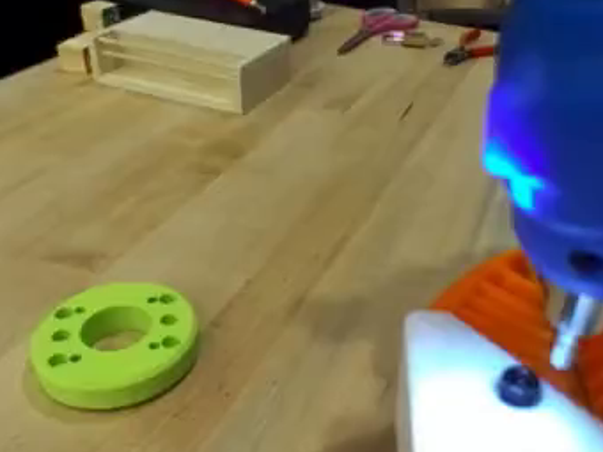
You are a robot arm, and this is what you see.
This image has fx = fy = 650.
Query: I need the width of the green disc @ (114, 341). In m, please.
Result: 0.086 m
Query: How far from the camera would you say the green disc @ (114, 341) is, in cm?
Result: 37.9 cm
